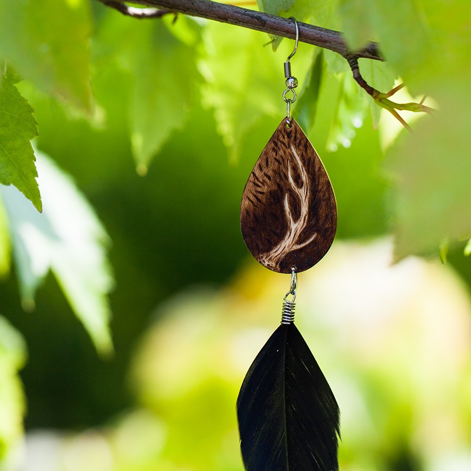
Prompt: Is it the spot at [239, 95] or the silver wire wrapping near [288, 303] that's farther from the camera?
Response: The spot at [239, 95]

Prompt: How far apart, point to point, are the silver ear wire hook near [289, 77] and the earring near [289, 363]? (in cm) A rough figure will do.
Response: 7 centimetres

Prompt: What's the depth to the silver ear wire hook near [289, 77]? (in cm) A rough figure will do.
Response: 23 centimetres

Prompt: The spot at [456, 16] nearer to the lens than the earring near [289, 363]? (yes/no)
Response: Yes

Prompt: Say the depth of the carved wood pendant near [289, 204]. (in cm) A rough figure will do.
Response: 22 centimetres

